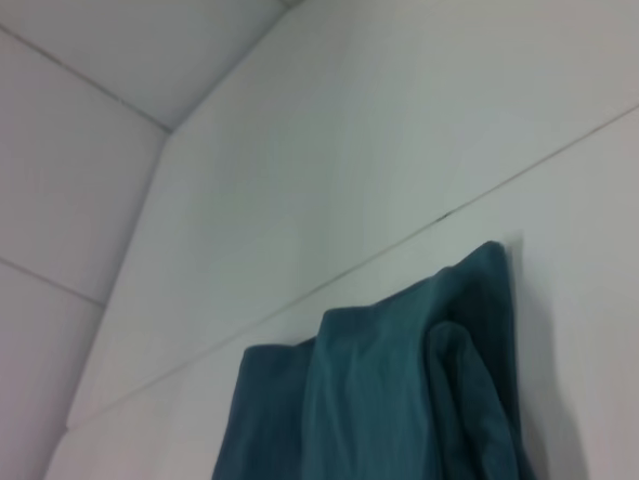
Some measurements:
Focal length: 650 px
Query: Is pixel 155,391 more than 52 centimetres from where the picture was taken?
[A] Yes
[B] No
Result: A
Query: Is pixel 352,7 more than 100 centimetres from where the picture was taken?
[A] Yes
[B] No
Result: B
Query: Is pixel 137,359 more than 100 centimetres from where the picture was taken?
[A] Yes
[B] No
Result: B
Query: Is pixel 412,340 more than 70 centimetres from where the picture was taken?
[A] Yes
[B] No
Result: B
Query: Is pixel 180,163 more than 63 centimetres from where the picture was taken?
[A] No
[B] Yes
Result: B
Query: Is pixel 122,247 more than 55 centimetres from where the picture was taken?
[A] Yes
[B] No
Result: A
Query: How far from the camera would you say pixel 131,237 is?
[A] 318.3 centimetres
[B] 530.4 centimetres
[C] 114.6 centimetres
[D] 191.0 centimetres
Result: C
